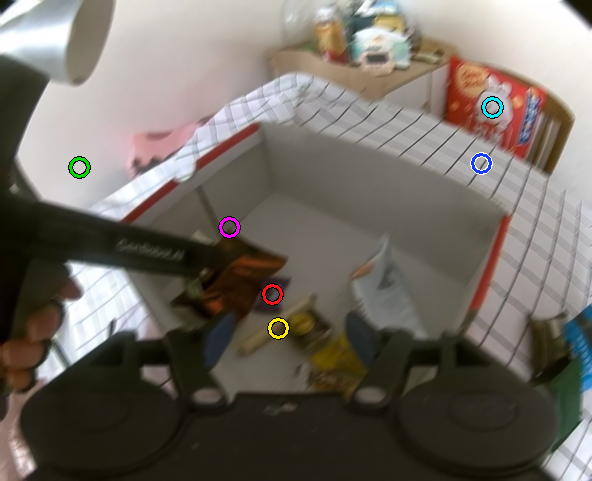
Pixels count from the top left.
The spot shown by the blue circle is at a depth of 13.5 inches.
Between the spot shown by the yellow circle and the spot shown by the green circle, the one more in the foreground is the spot shown by the yellow circle.
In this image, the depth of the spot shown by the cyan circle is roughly 23.9 inches.
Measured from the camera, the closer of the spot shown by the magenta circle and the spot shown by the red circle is the spot shown by the red circle.
